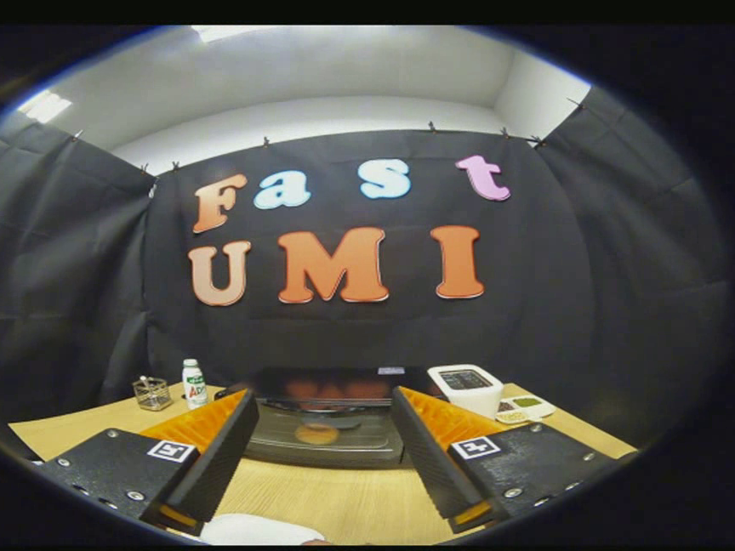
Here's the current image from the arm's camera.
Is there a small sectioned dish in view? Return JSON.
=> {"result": true}
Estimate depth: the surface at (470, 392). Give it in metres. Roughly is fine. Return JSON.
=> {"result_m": 0.44}
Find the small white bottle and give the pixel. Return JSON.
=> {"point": [193, 382]}
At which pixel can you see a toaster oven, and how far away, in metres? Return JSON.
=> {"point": [325, 444], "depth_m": 0.38}
